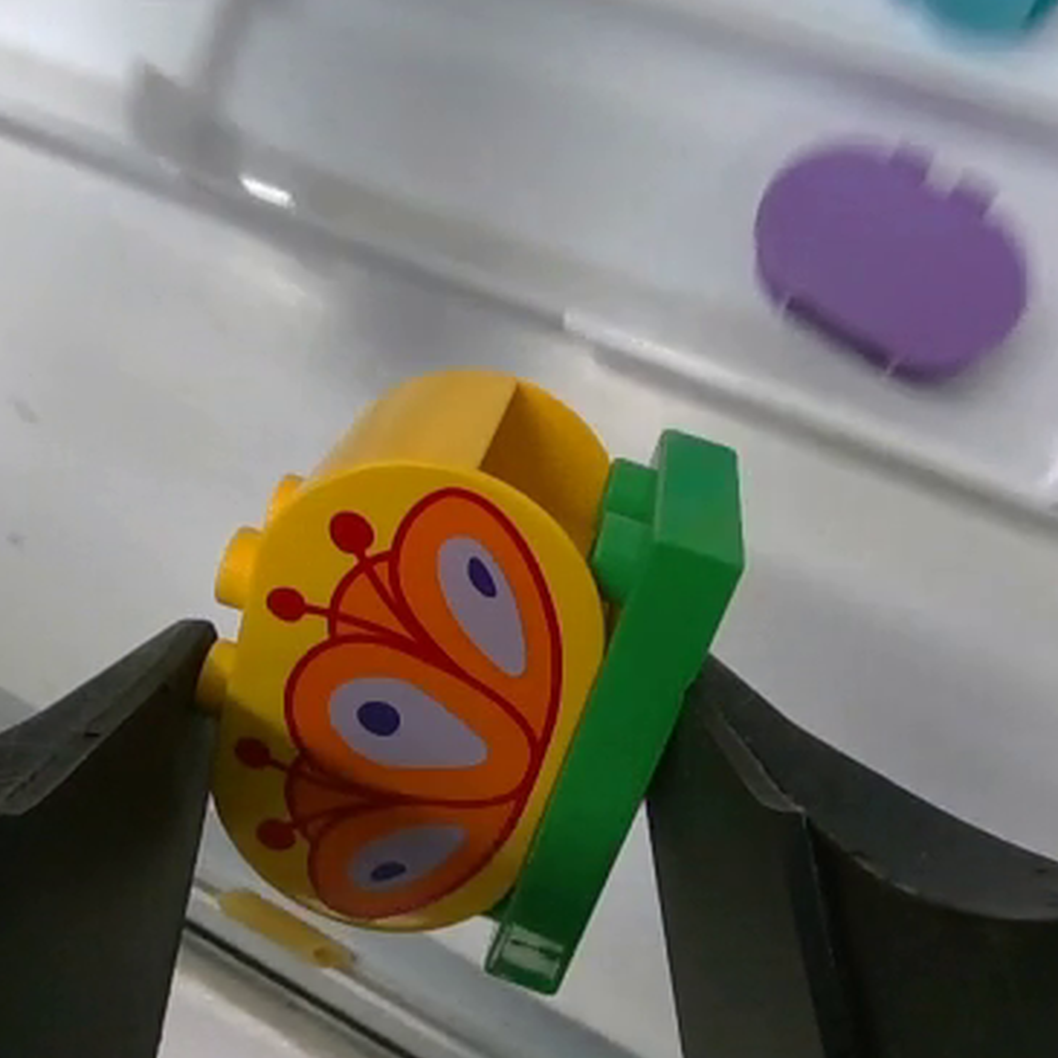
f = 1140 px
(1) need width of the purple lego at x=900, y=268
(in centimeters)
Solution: 4.0 cm
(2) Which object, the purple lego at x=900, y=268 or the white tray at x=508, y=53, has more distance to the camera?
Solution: The white tray
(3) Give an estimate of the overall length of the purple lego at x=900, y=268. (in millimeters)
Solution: 63 mm
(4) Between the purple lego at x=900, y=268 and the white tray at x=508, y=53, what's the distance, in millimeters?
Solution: 125 mm
